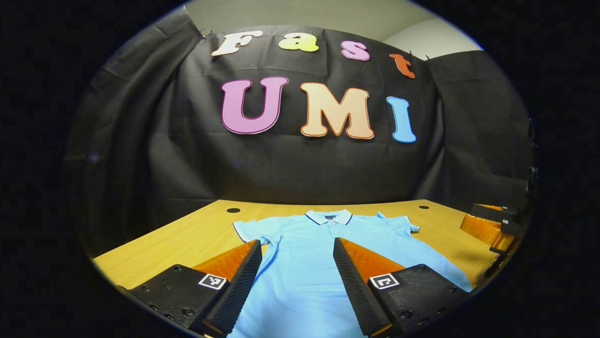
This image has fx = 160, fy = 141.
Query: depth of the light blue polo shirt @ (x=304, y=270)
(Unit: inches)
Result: ~8.9 inches.
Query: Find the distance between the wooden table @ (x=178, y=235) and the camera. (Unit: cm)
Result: ~29.4 centimetres.
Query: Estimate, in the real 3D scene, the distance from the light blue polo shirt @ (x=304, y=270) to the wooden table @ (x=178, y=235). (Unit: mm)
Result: ~333 millimetres.
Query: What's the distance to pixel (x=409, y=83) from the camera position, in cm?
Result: ~66.8 centimetres.
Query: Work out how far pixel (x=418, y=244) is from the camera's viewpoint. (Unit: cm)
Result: ~25.6 centimetres.
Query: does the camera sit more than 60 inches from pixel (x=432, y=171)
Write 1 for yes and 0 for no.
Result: 0
